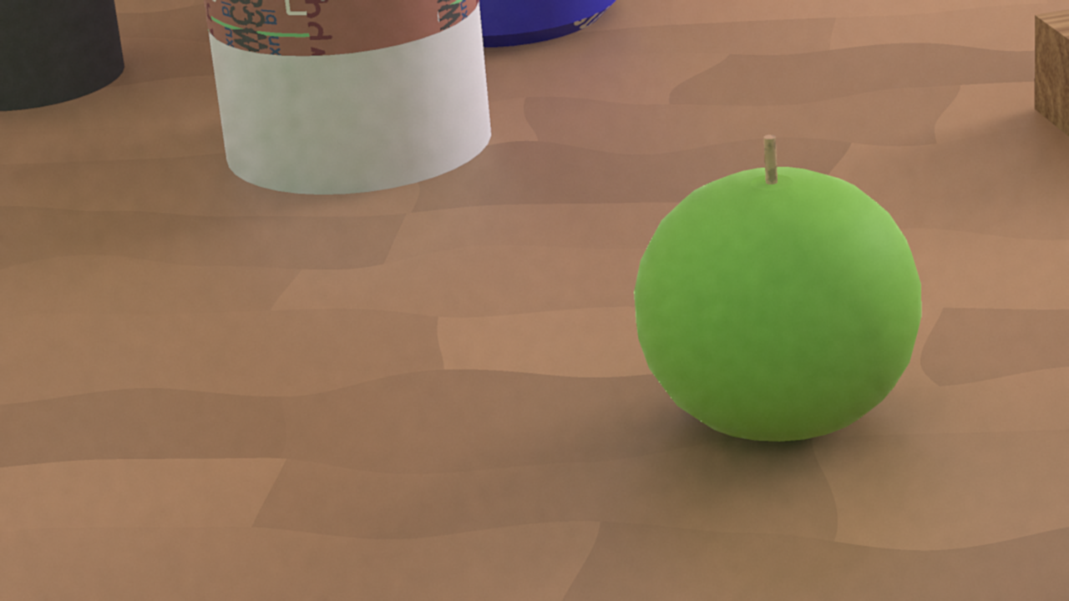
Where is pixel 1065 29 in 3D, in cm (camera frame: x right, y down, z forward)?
(14.3, -7.3, 68.9)

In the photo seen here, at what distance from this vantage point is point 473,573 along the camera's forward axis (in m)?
0.508

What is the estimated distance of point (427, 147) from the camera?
2.292 ft

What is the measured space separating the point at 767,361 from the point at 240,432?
0.127 metres

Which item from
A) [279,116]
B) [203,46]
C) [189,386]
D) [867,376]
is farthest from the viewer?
[203,46]

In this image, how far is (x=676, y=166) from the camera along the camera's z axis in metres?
0.696

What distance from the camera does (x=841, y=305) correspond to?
0.516 metres

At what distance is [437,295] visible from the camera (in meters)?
0.631

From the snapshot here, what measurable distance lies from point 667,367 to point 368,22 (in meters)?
0.185

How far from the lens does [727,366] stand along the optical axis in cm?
52.0

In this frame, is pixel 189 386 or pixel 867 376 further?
pixel 189 386

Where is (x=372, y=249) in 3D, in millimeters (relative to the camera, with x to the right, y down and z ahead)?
(-42, -13, 660)

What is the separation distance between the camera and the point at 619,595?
49.6cm

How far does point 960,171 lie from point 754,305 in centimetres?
17.9

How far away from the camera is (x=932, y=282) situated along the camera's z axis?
2.017ft

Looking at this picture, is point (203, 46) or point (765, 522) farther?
point (203, 46)

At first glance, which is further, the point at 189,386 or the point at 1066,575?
the point at 189,386

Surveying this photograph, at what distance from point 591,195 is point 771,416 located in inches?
6.63

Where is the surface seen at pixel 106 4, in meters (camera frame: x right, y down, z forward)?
(-0.133, -0.092, 0.791)

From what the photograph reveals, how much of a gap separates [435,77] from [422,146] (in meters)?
0.019

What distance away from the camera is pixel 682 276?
524 millimetres

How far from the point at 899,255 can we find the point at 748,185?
0.034 meters

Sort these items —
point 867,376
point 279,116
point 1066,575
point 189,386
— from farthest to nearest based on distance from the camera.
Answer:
point 279,116 > point 189,386 > point 867,376 > point 1066,575
